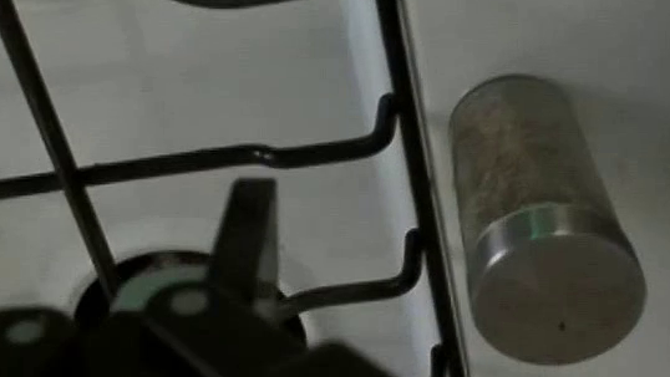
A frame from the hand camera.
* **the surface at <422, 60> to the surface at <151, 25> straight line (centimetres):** 9.9
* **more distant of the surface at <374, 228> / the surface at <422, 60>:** surface at <374, 228>
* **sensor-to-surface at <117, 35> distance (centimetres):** 32.7
